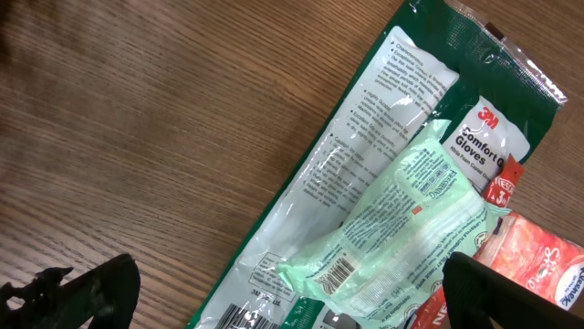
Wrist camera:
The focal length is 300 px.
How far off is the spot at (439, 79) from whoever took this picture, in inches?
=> 7
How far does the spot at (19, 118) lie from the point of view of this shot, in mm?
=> 169
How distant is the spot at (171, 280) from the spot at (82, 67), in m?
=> 0.14
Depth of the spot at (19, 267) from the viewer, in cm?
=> 18
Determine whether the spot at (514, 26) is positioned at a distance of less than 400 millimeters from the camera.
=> yes
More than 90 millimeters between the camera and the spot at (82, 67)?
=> yes
